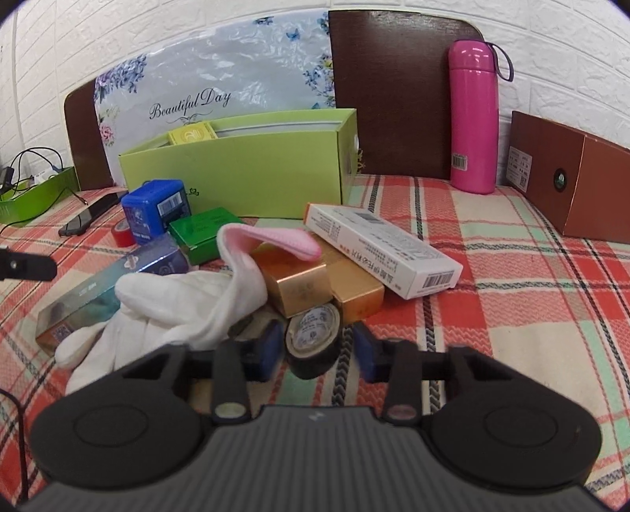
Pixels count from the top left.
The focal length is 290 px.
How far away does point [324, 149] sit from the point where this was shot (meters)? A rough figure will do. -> 0.24 m.
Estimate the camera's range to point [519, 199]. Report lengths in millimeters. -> 301 mm.
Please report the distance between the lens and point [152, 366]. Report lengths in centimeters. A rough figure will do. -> 7 cm.
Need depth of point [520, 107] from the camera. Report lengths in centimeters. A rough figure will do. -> 32 cm.
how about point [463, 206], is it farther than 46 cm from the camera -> Nope.
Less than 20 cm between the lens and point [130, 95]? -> Nope.
